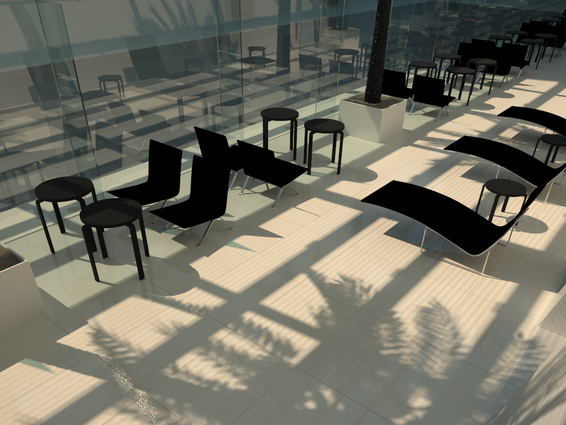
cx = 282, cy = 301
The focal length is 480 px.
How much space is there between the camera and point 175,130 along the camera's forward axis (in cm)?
776

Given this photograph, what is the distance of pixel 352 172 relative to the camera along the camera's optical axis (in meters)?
8.46

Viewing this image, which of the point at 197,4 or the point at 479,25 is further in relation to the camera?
the point at 479,25

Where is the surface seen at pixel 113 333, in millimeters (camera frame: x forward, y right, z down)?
(4969, -1747, 321)

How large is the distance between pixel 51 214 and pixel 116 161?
1.25 metres

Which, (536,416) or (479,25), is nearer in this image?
(536,416)

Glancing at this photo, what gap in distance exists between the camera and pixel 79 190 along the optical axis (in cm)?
588

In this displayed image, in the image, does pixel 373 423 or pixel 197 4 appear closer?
pixel 373 423

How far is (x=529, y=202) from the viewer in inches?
216

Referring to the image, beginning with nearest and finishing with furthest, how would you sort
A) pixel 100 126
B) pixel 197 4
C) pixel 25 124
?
pixel 25 124 < pixel 100 126 < pixel 197 4

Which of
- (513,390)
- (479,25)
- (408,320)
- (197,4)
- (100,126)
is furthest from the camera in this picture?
(479,25)

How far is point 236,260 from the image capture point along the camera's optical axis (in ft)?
20.0

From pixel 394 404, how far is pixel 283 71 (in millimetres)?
7296

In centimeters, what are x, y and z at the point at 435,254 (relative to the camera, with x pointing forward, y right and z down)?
(632, 200, -62)

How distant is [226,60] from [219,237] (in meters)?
3.25

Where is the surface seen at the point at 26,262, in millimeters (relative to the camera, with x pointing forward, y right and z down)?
(4834, -2576, -398)

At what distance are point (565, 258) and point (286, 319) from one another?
3897 millimetres

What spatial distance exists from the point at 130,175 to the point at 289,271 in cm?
327

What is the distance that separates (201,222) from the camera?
6267 mm

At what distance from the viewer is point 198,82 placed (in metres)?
7.74

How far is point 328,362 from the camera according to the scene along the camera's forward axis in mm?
4693

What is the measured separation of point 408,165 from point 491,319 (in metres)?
4.41

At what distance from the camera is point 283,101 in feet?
31.3
